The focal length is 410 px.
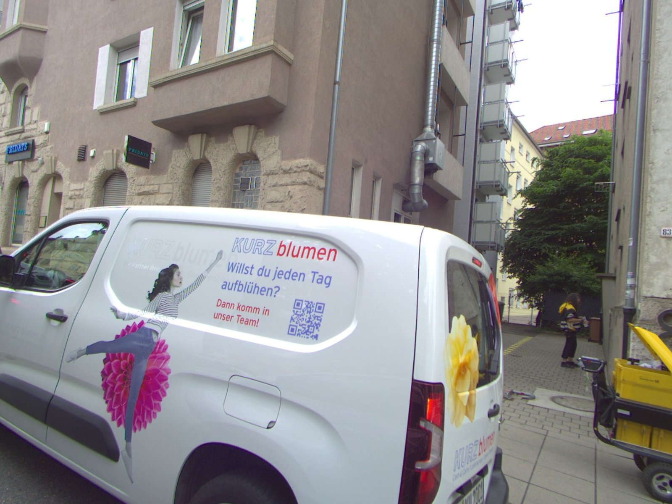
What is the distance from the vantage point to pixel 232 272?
6.60ft

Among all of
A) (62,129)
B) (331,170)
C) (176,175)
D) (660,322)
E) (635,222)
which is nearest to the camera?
(660,322)

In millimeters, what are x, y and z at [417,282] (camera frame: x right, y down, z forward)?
(277, 101, 1417)

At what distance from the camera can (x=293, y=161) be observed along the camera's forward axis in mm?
7871

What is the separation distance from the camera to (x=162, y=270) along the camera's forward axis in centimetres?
225

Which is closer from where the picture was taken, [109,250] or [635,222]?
[109,250]

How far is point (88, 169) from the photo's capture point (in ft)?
39.0

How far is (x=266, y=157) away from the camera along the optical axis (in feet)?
27.2

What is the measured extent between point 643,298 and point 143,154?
10.1 meters

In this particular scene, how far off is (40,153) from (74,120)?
6.59ft

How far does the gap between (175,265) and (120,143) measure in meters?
10.5

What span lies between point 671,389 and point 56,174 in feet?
50.6

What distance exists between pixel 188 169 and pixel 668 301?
909 centimetres

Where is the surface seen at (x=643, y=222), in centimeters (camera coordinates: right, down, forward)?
(402, -36, 545)

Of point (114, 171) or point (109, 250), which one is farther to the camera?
point (114, 171)

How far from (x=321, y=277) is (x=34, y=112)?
54.6ft

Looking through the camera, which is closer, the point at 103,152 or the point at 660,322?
the point at 660,322

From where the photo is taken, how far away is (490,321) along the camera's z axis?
2.14 metres

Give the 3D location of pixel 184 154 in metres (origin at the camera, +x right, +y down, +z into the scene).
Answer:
(-3.53, -2.19, 9.70)

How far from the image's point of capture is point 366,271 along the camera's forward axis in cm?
148

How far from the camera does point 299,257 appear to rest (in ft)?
5.76

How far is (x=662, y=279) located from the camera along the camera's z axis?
4800mm

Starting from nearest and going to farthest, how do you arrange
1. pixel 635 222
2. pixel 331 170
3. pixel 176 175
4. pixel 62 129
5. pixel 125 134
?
pixel 635 222 → pixel 331 170 → pixel 176 175 → pixel 125 134 → pixel 62 129
